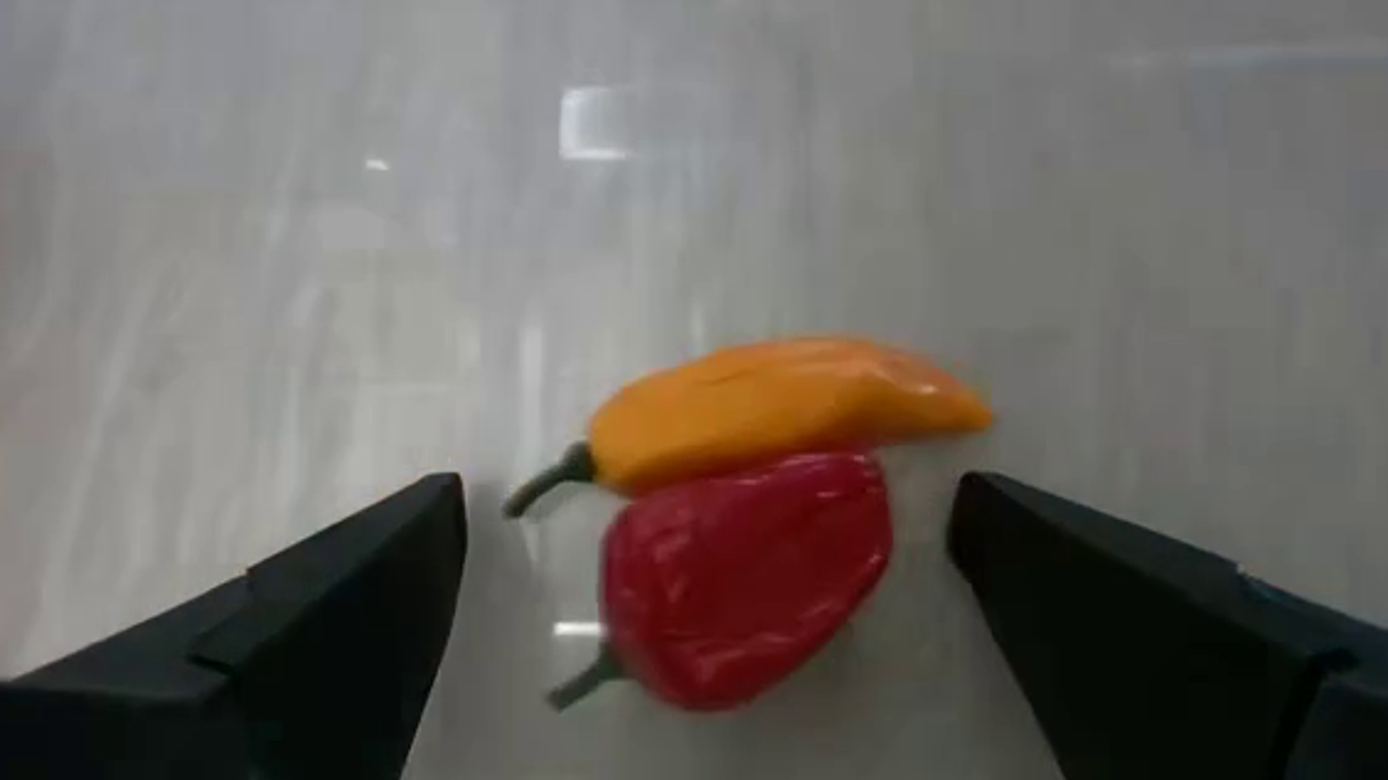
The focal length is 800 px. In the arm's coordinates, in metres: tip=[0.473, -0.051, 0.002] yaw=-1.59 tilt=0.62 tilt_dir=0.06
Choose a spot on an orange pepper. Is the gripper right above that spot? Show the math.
Orange pepper: at (773, 407)
Where the gripper would land: (717, 522)
Error right in the picture ≈ 0.007 m
Error up in the picture ≈ 0.012 m
Picture right, in the arm's axes = (cos(yaw), sin(yaw)) = (cos(-1.59), sin(-1.59)) = (-0.019, -1.000)
Picture up, in the arm's axes = (-sin(yaw), cos(yaw)) = (1.000, -0.019)
Move = error right * picture right + error up * picture up = 0.007 * (-0.019, -1.000) + 0.012 * (1.000, -0.019) = (0.012, -0.007) m
Target = tip + move = (0.473, -0.051) + (0.012, -0.007) = (0.485, -0.058) m
Length of the move = sqrt(0.012^2 + (-0.007)^2) = 0.014 m
Lined up (within 0.02 m)? 0.014 < 0.02, so yes
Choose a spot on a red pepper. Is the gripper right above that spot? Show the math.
Red pepper: at (741, 579)
Where the gripper would land: (717, 522)
Error right in the picture ≈ 0.001 m
Error up in the picture ≈ -0.009 m
Picture right, in the arm's axes = (cos(yaw), sin(yaw)) = (cos(-1.59), sin(-1.59)) = (-0.019, -1.000)
Picture up, in the arm's axes = (-sin(yaw), cos(yaw)) = (1.000, -0.019)
Move = error right * picture right + error up * picture up = 0.001 * (-0.019, -1.000) + (-0.009) * (1.000, -0.019) = (-0.009, -0.001) m
Target = tip + move = (0.473, -0.051) + (-0.009, -0.001) = (0.464, -0.052) m
Length of the move = sqrt((-0.009)^2 + (-0.001)^2) = 0.009 m
Lined up (within 0.02 m)? 0.009 < 0.02, so yes
